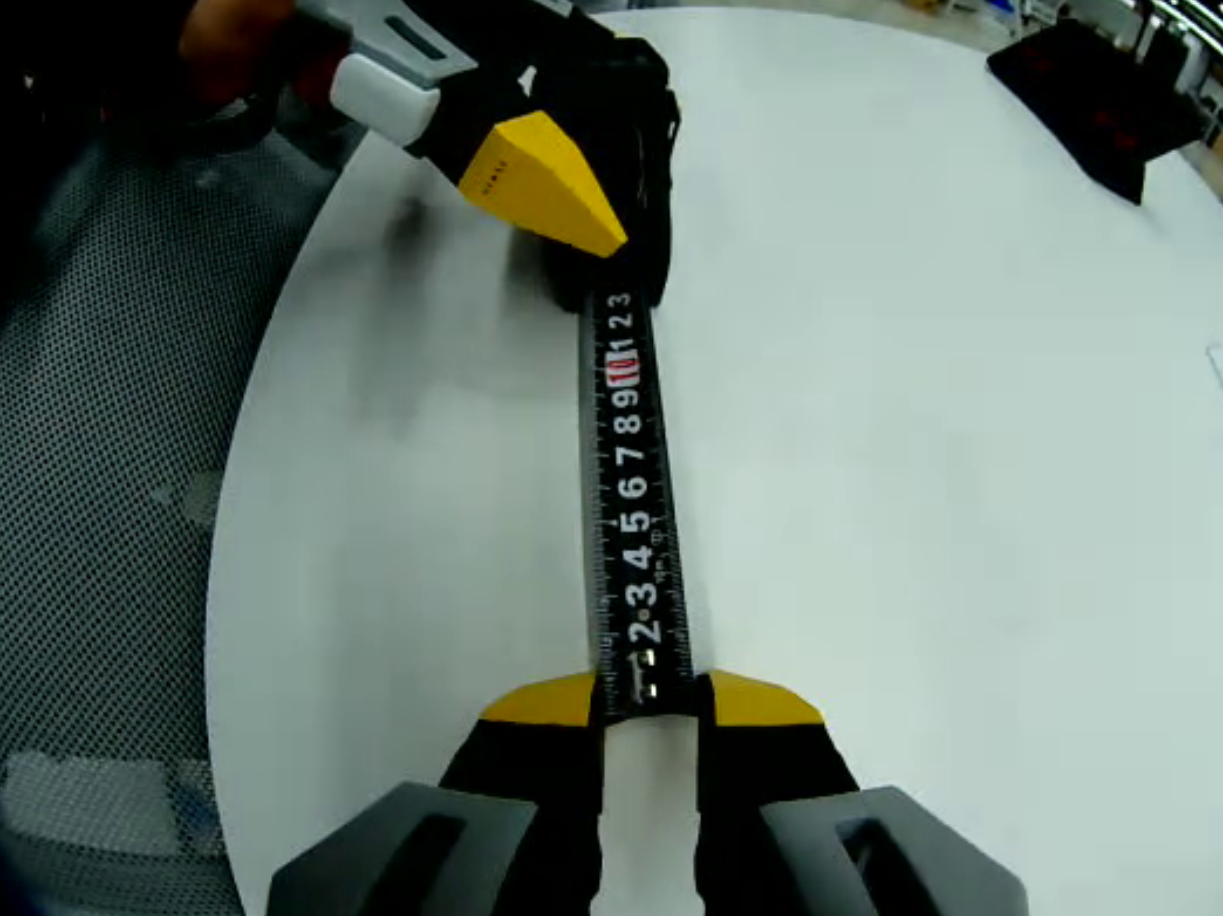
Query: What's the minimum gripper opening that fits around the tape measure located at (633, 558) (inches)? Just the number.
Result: 0.8
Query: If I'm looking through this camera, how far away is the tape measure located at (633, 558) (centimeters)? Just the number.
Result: 11.7
